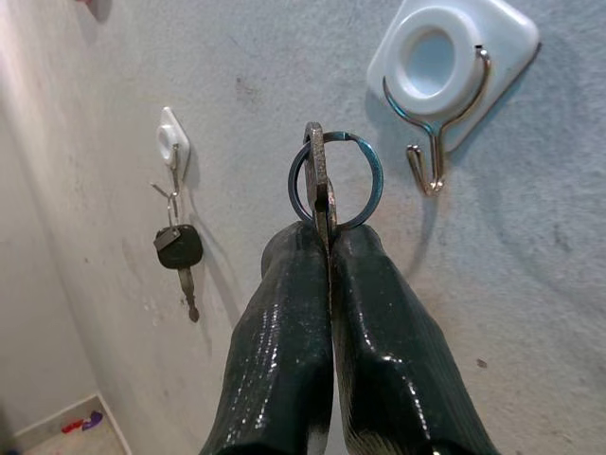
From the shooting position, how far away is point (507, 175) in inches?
4.27

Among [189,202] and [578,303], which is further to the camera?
[189,202]

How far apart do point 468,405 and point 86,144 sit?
1.826 ft

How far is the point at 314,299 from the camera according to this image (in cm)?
6.8

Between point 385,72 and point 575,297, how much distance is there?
0.282ft

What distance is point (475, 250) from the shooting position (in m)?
0.122

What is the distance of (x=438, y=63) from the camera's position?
11.2cm

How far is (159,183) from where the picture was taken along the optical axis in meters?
0.331

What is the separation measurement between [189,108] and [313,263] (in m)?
0.208

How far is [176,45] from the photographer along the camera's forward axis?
0.242 meters

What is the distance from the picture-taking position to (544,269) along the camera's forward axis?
0.107 meters

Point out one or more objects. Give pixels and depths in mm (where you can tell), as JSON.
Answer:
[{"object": "white stick-on hook", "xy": [445, 70], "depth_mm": 111}, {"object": "key", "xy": [317, 180], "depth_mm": 97}, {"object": "bare wire prong", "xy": [415, 165]}]

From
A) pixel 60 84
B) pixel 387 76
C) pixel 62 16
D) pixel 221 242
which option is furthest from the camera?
pixel 60 84

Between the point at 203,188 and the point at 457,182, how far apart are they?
0.627ft

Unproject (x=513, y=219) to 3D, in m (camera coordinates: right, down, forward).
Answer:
(0.062, -0.001, 0.110)

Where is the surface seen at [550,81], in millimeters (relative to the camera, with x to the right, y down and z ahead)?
(62, -35, 94)

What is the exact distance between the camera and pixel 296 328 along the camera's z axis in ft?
0.201

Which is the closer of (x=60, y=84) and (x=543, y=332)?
(x=543, y=332)
